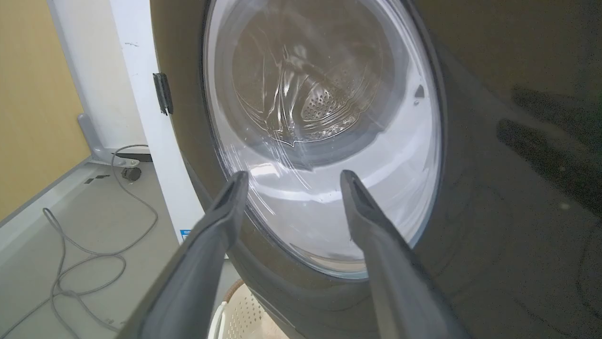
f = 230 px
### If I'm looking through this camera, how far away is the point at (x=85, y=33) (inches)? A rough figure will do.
about 29 inches

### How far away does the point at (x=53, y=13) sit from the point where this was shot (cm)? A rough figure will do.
about 67 centimeters

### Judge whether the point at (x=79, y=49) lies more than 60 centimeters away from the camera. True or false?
true

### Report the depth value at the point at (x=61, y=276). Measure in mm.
about 570 millimeters

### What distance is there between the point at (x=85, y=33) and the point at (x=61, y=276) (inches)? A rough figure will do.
about 30 inches

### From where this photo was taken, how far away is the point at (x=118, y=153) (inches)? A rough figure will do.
about 38 inches

